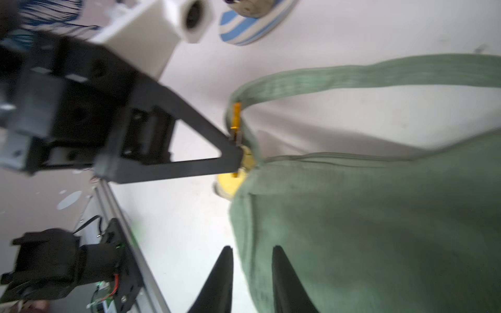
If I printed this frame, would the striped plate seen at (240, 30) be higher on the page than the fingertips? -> yes
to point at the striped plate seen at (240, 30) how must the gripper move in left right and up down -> 2.5 centimeters to the left, then 13.9 centimeters up
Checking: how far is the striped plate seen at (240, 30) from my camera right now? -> approximately 36.3 centimeters
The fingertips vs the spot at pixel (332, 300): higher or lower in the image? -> higher
